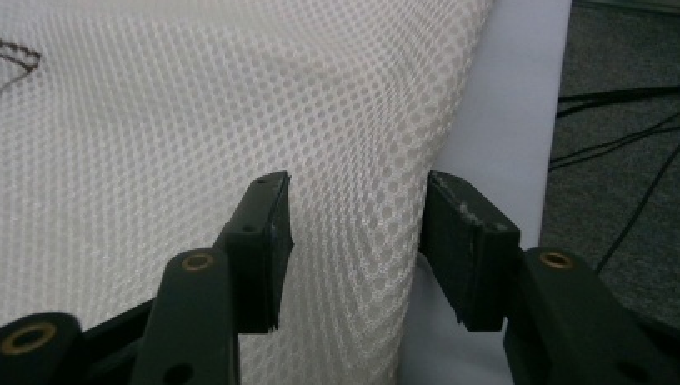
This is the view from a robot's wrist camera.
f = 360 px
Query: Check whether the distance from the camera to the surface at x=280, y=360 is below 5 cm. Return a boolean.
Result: False
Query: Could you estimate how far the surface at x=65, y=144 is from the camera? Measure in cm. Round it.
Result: 16
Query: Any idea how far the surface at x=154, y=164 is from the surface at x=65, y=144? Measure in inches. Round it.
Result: 2
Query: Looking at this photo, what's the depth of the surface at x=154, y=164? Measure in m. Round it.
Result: 0.15
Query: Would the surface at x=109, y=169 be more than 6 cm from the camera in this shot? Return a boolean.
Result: True
